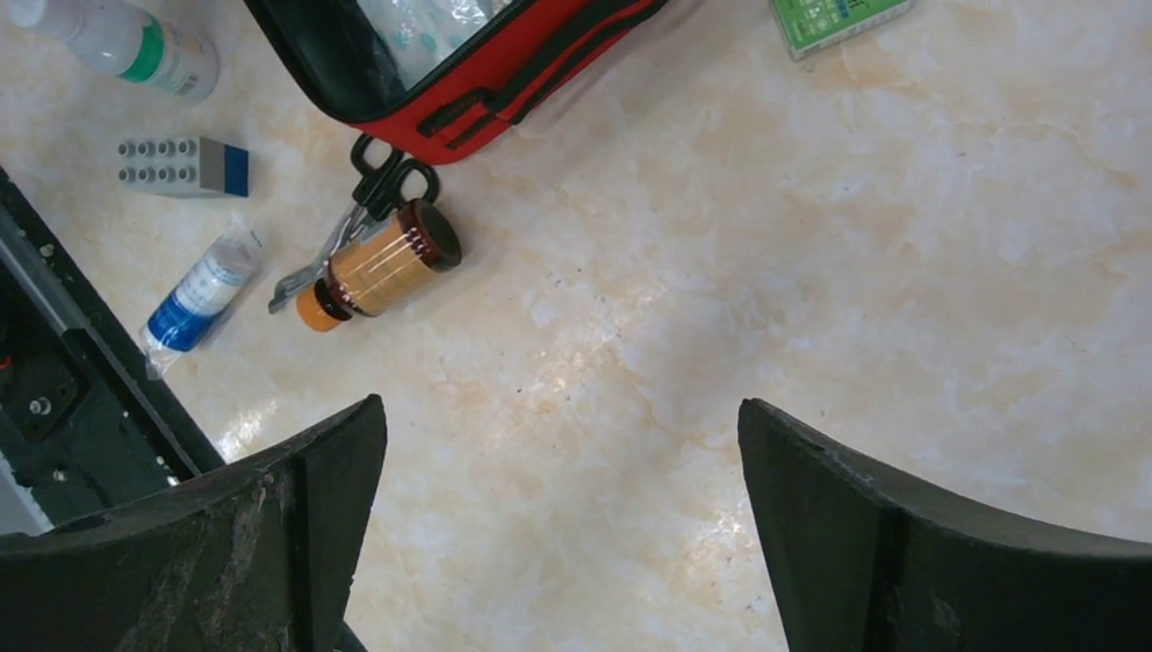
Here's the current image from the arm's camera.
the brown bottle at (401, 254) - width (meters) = 0.041
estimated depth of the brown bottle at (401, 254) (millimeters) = 320
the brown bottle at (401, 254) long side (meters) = 0.105
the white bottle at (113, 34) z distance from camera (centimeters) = 33.1
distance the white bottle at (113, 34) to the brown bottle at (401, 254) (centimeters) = 21.2
